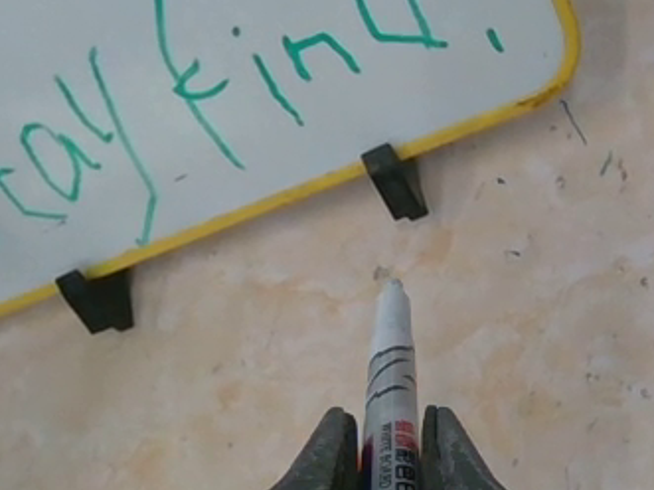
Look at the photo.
Q: What's the distance from my viewpoint to pixel (24, 382) in cm?
A: roughly 43.8 cm
Q: please estimate depth for pixel (453, 149)
Measure in cm.
A: roughly 37.5 cm
Q: When you look at this photo, can you tell me which of the two, pixel (437, 453) or pixel (163, 419), is positioned farther away from the camera that took it?
A: pixel (163, 419)
